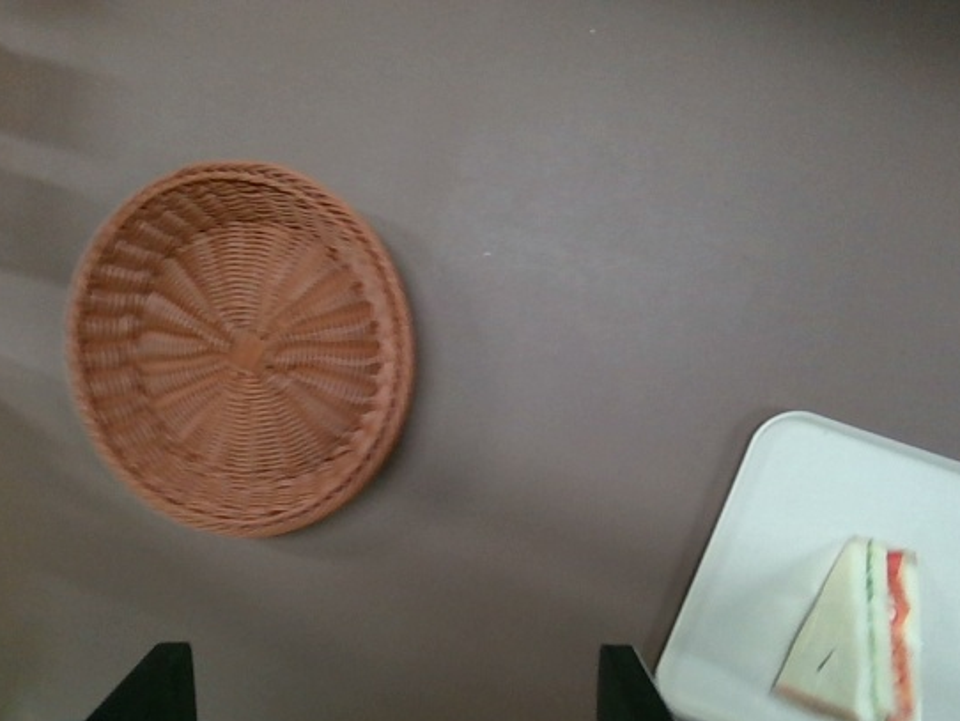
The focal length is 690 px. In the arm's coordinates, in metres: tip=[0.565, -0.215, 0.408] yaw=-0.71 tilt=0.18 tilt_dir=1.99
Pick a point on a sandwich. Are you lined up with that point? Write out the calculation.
Sandwich: at (859, 636)
Where the gripper would land: (517, 453)
Gap right in the picture ≈ 0.245 m
Gap up in the picture ≈ -0.122 m
Picture right, in the arm's axes = (cos(yaw), sin(yaw)) = (cos(-0.71), sin(-0.71)) = (0.758, -0.652)
Picture up, in the arm's axes = (-sin(yaw), cos(yaw)) = (0.652, 0.758)
Move = gap right · picture right + gap up · picture up = 0.245 · (0.758, -0.652) + (-0.122) · (0.652, 0.758) = (0.106, -0.252) m
Target = tip + move = (0.565, -0.215) + (0.106, -0.252) = (0.671, -0.467) m
Distance to move = √(0.106² + (-0.252)²) = 0.273 m
Lined up (within 0.02 m)? 0.273 ≥ 0.02, so no
